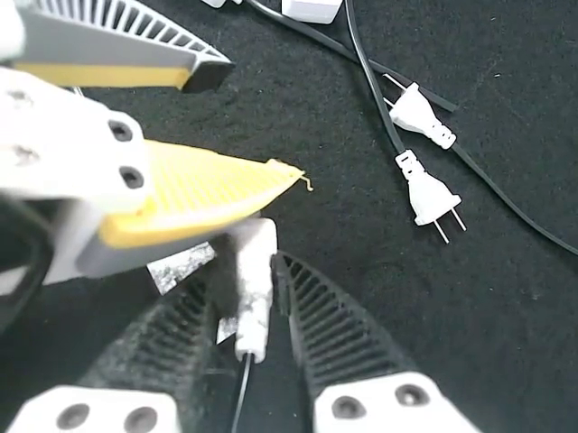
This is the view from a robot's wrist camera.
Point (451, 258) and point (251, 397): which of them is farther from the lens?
Point (451, 258).
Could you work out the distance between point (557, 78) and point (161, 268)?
257 mm.
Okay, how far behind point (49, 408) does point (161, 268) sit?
118 mm.
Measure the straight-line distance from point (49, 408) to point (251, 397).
135 mm.
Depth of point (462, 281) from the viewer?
219 mm.
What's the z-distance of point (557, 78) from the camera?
252 mm.
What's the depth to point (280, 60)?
219 mm.
